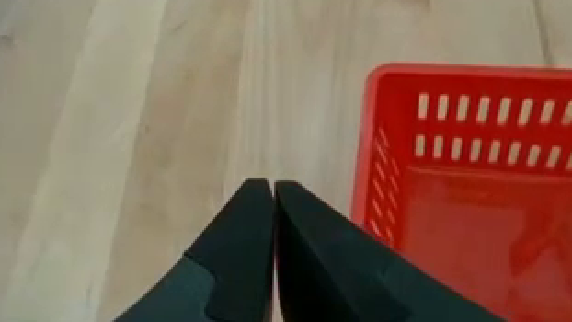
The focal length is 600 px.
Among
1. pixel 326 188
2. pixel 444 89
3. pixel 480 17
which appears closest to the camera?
pixel 444 89

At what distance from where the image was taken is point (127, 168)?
0.281m

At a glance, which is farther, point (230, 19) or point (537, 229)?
point (230, 19)

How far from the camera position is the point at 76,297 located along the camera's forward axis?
0.255 m

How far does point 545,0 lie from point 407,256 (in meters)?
0.144

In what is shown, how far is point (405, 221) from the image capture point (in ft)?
0.817

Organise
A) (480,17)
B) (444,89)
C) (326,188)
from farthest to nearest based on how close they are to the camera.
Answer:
1. (480,17)
2. (326,188)
3. (444,89)

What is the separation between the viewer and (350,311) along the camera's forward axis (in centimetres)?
6.4

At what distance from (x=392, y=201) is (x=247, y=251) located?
0.551 ft

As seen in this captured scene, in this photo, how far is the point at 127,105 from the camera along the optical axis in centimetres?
29.8

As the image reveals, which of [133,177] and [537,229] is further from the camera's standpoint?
[133,177]

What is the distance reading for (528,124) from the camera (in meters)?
0.227

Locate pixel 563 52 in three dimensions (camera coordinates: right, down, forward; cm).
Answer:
(12.3, -4.9, 27.7)

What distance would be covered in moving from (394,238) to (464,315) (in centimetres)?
18.3

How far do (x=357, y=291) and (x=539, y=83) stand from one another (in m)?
0.168

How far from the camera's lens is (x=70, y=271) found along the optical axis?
26.1 centimetres

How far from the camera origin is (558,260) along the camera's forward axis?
23.6cm

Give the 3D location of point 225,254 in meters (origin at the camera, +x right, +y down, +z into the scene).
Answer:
(-0.008, 0.012, 0.075)

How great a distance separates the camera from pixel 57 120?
300 mm

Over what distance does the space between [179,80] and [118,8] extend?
69 millimetres

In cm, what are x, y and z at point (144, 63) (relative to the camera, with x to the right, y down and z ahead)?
(-7.6, -5.2, 30.9)

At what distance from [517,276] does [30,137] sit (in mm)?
233

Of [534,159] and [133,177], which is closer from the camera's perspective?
[534,159]
